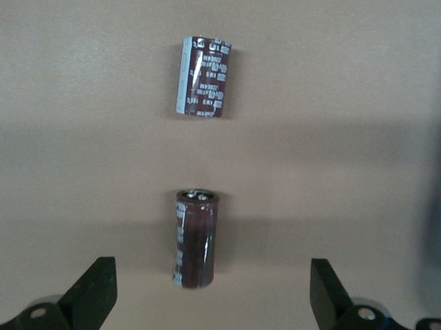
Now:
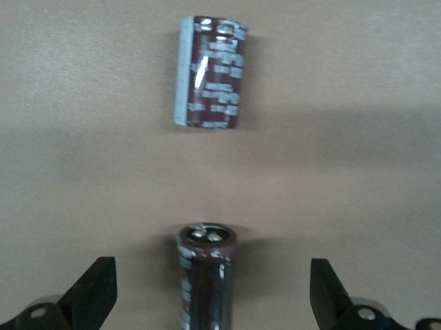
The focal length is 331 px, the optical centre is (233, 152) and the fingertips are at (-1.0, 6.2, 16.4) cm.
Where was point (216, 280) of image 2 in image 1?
[203, 227]
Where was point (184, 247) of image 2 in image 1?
[180, 202]
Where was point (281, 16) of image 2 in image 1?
[257, 36]
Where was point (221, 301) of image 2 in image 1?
[206, 242]
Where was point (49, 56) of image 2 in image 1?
[84, 59]
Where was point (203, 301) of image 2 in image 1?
[192, 242]
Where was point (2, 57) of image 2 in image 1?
[48, 58]
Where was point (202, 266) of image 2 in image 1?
[193, 217]
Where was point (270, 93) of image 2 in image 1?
[247, 92]
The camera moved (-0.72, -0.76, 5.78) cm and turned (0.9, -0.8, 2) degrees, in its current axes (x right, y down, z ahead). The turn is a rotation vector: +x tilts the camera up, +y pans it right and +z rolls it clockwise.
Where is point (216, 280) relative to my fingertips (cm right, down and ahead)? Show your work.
Same point in image 1: (203, 227)
Lens distortion: small
Without the rotation = (203, 227) rotated by (-0.9, 0.8, -2) degrees = (210, 233)
Disparity in y = 233 - 280 = -47 px
Pixels from centre = 233 - 152 = 81 px
Depth = (focal length × move down - pixels from centre × move ahead) / disparity = (331 × (-0.76) - 81 × 5.78) / (-47) = (-251.56 - 468.18) / (-47) = -719.74 / (-47) = 15.3 cm
Right of the camera = (x - centre x) × depth / focal length = (216 - 233) × 15.3 / 331 = -0.8 cm
Down from the camera = (y - centre y) × depth / focal length = (280 - 152) × 15.3 / 331 = 5.9 cm
From the fingertips = (right, down, depth) - fingertips = (-0.8, 5.9, 15.3) - (-1.0, 6.2, 16.4) = (0.2, -0.3, -1.1) cm
If I closed now, would that point be between the fingertips? yes
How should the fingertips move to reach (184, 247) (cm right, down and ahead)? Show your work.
Same point in image 1: (180, 202)
Lens distortion: small
Without the rotation = (180, 202) rotated by (-0.9, 0.8, -2) degrees = (186, 209)
Disparity in y = 209 - 247 = -38 px
Pixels from centre = 209 - 152 = 57 px
Depth = (focal length × move down - pixels from centre × move ahead) / disparity = (331 × (-0.76) - 57 × 5.78) / (-38) = (-251.56 - 329.46) / (-38) = -581.02 / (-38) = 15.3 cm
Right of the camera = (x - centre x) × depth / focal length = (184 - 233) × 15.3 / 331 = -2.3 cm
Down from the camera = (y - centre y) × depth / focal length = (247 - 152) × 15.3 / 331 = 4.4 cm
From the fingertips = (right, down, depth) - fingertips = (-2.3, 4.4, 15.3) - (-1.0, 6.2, 16.4) = (-1.3, -1.8, -1.1) cm
If I closed now, would that point be between the fingertips? no
